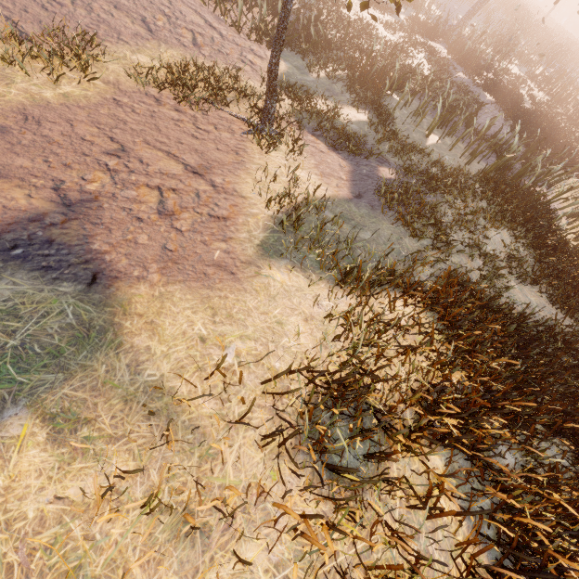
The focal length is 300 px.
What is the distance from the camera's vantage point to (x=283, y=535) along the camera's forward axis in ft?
7.72

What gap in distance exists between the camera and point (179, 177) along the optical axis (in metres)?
4.97

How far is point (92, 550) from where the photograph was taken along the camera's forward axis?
1986mm

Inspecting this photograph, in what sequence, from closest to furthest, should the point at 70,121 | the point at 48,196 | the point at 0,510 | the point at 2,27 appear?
the point at 0,510
the point at 48,196
the point at 70,121
the point at 2,27

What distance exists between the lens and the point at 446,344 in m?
4.10

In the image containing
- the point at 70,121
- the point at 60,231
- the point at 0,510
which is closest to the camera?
the point at 0,510

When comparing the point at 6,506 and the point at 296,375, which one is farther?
the point at 296,375

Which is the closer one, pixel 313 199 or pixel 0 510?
pixel 0 510

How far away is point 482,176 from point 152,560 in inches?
463

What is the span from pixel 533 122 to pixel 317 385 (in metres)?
20.7

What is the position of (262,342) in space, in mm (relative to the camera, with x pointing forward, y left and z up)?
(3385, 310, -606)

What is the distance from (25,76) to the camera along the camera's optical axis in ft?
18.1

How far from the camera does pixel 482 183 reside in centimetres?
905

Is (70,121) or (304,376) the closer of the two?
(304,376)

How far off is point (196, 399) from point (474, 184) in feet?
32.1

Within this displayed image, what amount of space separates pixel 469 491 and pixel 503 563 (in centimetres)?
63

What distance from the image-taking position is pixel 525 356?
525 centimetres

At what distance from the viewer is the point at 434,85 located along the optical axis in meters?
12.2

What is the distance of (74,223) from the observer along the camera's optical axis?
370cm

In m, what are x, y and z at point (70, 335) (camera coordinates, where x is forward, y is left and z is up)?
(2.82, 2.07, -0.44)

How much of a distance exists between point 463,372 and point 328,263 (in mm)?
2560

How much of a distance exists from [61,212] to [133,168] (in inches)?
57.4

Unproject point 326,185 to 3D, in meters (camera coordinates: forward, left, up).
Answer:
(6.34, -0.79, 2.24)
